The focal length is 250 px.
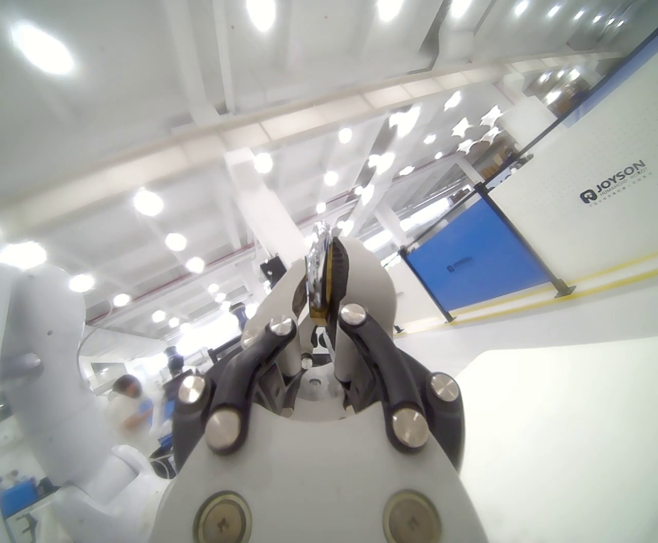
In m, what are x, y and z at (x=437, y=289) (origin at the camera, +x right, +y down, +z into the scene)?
(1.507, 0.342, 3.166)

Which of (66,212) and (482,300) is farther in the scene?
(482,300)

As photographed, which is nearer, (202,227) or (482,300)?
(482,300)

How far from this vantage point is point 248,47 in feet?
7.542

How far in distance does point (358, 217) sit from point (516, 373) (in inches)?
204.05

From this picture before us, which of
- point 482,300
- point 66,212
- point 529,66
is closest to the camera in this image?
point 66,212

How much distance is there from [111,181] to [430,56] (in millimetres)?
4492

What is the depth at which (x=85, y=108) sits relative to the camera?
1.988 m

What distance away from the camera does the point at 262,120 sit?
2.699m

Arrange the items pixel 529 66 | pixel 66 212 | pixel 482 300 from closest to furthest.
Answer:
pixel 66 212, pixel 482 300, pixel 529 66

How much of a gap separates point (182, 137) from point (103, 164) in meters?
0.764

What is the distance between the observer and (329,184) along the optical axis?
173.59 inches

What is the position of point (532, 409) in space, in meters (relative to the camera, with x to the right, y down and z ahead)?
(0.354, 0.243, 0.385)

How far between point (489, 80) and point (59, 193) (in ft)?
18.978

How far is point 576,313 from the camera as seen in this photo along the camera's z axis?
1.572 meters

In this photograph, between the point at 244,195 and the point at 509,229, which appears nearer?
the point at 509,229

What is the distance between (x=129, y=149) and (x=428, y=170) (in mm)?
5363

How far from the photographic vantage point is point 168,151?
7.764 ft

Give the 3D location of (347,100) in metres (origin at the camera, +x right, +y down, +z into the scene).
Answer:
(0.332, -2.041, 3.028)

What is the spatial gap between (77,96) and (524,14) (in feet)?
19.990

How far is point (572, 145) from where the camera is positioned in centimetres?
149.5

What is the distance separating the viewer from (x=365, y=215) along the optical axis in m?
5.499

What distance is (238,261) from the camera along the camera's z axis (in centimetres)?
490.6
